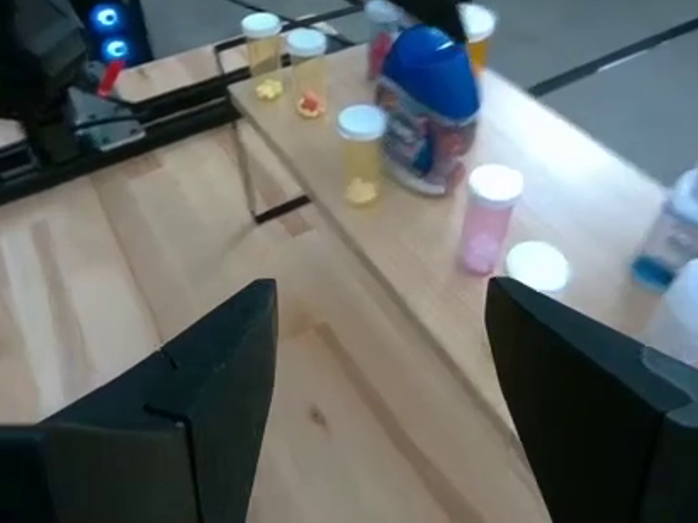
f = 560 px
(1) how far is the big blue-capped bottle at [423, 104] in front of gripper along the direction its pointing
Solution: About 212 mm.
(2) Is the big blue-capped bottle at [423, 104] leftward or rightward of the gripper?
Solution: Right!
